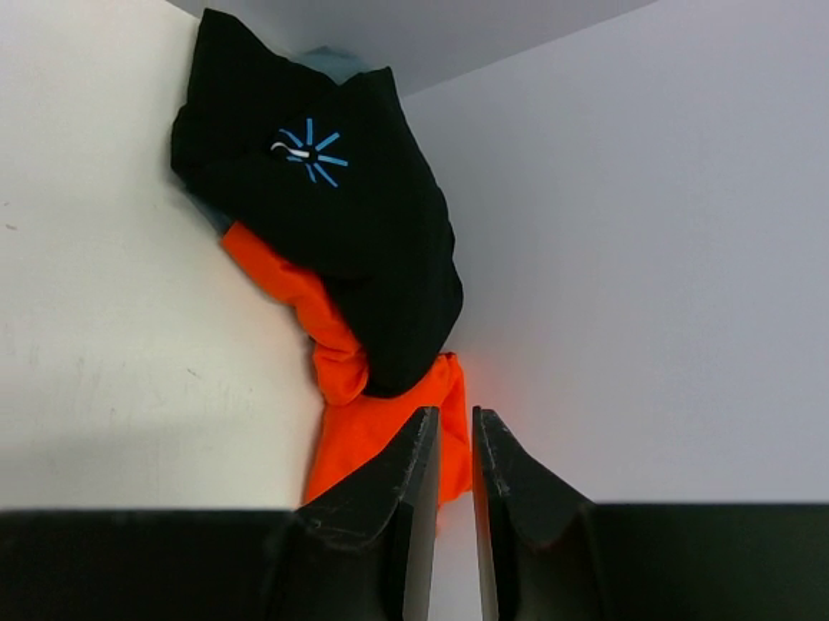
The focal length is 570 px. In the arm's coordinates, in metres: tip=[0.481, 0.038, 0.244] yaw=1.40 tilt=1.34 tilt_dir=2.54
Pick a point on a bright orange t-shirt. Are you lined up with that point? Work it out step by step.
Bright orange t-shirt: pixel (380, 415)
Where the gripper would land if it went straight down: (24, 443)
Offset right in the image ≈ 0.219 m
Offset up in the image ≈ 0.030 m
Image right, in the arm's axes = (cos(yaw), sin(yaw)) = (cos(1.40), sin(1.40)) = (0.170, 0.985)
Image up, in the arm's axes = (-sin(yaw), cos(yaw)) = (-0.985, 0.170)
Move = offset right * image right + offset up * image up = 0.219 * (0.170, 0.985) + 0.030 * (-0.985, 0.170) = (0.008, 0.221) m
Target = tip + move = (0.481, 0.038) + (0.008, 0.221) = (0.489, 0.259) m
Distance to move = sqrt(0.008^2 + 0.221^2) = 0.221 m
Lined up (within 0.02 m)? 0.221 >= 0.02, so no
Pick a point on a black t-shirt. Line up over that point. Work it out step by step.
Black t-shirt: pixel (337, 186)
Where the gripper would land if it went straight down: (24, 443)
Offset right in the image ≈ 0.125 m
Offset up in the image ≈ 0.172 m
Image right, in the arm's axes = (cos(yaw), sin(yaw)) = (cos(1.40), sin(1.40)) = (0.170, 0.985)
Image up, in the arm's axes = (-sin(yaw), cos(yaw)) = (-0.985, 0.170)
Move = offset right * image right + offset up * image up = 0.125 * (0.170, 0.985) + 0.172 * (-0.985, 0.170) = (-0.148, 0.152) m
Target = tip + move = (0.481, 0.038) + (-0.148, 0.152) = (0.333, 0.190) m
Distance to move = sqrt((-0.148)^2 + 0.152^2) = 0.212 m
Lined up to begin with (within 0.02 m)? 0.212 >= 0.02, so no
